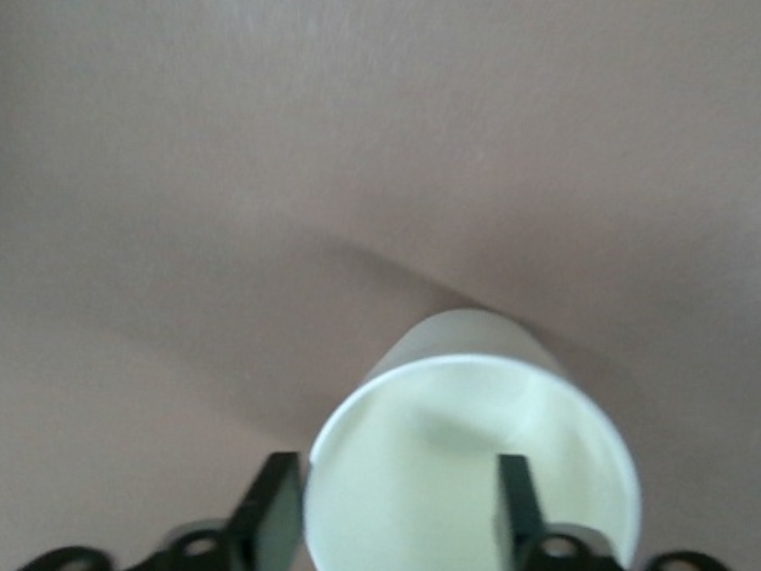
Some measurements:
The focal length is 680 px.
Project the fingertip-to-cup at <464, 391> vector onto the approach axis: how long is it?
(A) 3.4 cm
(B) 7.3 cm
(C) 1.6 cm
B
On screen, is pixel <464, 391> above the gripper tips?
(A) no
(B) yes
B
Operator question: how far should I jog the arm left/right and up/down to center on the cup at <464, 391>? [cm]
1.9 cm right, 1.0 cm up
